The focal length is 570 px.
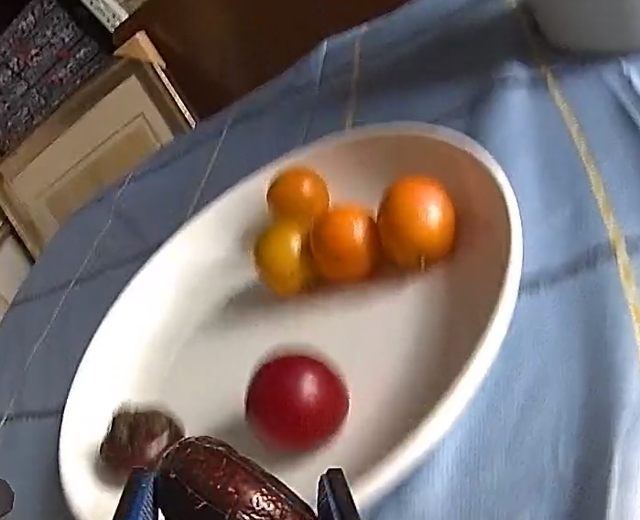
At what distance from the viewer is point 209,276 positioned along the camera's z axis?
35.9 cm

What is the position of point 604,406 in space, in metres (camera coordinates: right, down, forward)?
(0.099, 0.045, 0.171)

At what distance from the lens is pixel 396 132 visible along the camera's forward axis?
30.8cm

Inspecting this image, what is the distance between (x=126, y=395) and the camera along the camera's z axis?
0.310 meters

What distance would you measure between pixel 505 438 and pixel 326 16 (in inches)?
42.53

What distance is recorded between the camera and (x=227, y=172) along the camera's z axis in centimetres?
50.5

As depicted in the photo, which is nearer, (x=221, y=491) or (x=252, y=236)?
(x=221, y=491)

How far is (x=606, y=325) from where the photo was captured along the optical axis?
0.631 feet

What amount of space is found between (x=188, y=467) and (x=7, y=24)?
156.4cm

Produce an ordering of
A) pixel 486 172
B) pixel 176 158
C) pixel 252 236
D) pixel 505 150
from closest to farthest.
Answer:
pixel 486 172, pixel 505 150, pixel 252 236, pixel 176 158

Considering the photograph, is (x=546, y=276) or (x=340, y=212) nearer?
(x=546, y=276)

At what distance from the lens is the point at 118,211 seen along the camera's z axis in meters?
0.608

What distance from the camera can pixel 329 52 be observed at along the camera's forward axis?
57.5 cm

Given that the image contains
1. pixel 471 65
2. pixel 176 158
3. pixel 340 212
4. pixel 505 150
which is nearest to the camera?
pixel 340 212

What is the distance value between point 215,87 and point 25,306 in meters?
0.790

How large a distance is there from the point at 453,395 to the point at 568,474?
0.163 ft

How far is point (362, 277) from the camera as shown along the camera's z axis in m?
0.280

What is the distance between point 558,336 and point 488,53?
264 millimetres

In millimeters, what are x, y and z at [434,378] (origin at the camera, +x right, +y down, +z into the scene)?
(45, 45, 212)

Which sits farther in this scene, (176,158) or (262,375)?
(176,158)

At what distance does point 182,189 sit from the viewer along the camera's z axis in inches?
21.35

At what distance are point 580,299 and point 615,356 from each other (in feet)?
0.106

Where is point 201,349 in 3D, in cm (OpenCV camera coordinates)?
(-6.8, 5.1, 31.6)
